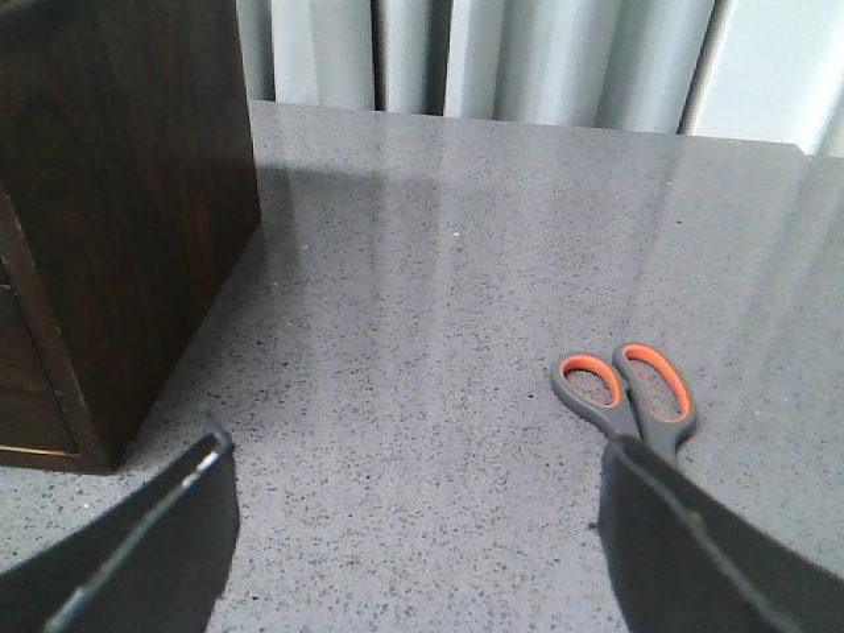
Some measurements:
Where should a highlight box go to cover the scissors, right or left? right
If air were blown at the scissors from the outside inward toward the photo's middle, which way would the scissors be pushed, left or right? left
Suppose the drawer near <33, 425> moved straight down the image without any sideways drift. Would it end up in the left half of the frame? yes
